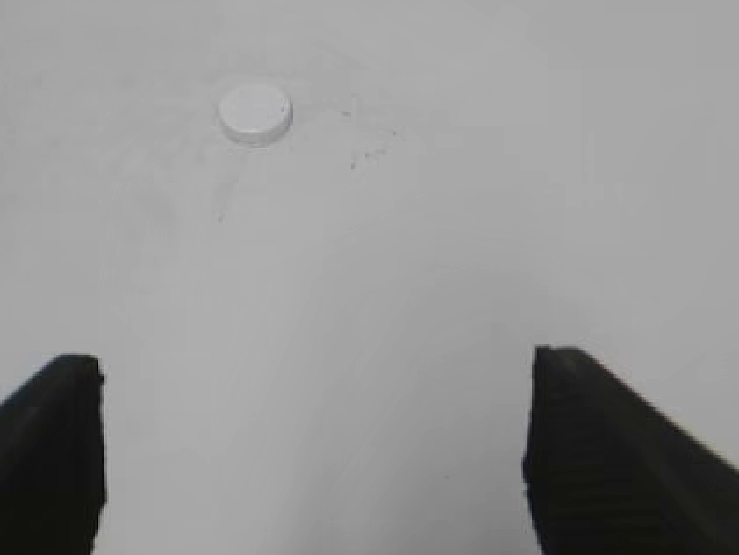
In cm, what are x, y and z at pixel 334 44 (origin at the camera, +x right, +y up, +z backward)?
(-2.1, 13.7, -50.1)

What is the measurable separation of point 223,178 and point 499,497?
0.684 ft

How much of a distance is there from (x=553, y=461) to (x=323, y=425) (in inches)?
10.33

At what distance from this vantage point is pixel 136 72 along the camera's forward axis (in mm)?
484

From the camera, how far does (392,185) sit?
0.443m

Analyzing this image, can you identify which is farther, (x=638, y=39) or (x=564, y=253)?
(x=638, y=39)

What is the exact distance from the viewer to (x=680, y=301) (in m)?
0.410

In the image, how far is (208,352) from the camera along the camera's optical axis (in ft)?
1.267

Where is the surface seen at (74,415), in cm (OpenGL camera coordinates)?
(-3.6, -1.7, -10.5)

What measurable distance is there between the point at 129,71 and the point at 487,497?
30.6cm

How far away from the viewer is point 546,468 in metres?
0.116

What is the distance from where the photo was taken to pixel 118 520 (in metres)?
0.344

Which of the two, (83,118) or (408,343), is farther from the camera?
(83,118)

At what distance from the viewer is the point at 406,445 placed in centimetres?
36.6

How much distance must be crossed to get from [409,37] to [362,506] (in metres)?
0.282

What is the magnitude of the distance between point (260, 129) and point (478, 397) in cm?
18.7

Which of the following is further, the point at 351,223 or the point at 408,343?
the point at 351,223

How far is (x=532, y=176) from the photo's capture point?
0.449 m

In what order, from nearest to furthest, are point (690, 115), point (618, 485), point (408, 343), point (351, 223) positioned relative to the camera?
point (618, 485) < point (408, 343) < point (351, 223) < point (690, 115)

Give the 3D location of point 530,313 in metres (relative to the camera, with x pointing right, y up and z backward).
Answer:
(0.074, -0.016, -0.403)

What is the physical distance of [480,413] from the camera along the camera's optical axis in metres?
0.375

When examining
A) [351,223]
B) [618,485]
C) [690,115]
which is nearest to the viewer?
[618,485]

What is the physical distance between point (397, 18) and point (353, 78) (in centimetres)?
5.8
